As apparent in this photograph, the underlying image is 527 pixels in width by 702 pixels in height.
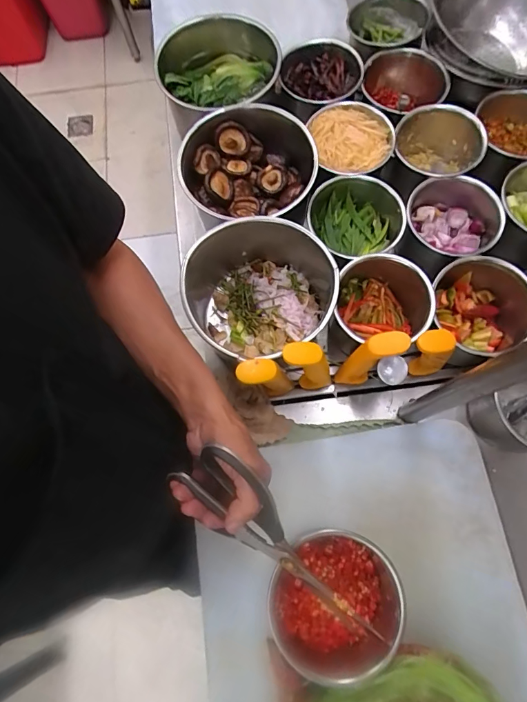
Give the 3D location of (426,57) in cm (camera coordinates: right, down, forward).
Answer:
(24.5, -44.0, 61.1)

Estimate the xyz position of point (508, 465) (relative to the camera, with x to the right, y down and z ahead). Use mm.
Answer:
(307, 143, 511)

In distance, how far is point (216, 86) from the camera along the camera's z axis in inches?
25.01

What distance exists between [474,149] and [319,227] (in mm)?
248

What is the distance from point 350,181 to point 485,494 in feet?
1.390

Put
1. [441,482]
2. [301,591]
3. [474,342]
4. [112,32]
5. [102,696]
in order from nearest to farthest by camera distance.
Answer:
[301,591]
[441,482]
[474,342]
[102,696]
[112,32]

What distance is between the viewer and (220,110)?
0.548 m

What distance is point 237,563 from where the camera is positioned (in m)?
0.467

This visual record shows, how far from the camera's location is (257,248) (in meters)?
0.563

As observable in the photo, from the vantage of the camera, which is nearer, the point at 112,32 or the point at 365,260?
the point at 365,260

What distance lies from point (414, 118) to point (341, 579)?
590mm

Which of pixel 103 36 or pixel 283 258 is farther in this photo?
pixel 103 36

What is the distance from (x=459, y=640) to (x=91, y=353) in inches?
18.80

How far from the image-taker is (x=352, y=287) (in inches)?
21.05

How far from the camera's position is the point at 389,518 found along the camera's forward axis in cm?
47.0

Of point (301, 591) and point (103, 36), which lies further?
point (103, 36)

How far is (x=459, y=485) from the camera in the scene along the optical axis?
47.6 centimetres

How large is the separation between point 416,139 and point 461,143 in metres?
0.064

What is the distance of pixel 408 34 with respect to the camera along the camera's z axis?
2.168ft

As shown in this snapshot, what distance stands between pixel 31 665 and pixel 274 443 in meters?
1.034

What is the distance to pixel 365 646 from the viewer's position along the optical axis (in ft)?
1.345

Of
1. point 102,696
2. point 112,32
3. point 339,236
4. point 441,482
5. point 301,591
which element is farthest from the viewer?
point 112,32

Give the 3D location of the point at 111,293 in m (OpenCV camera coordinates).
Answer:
(-0.150, -0.057, 0.403)
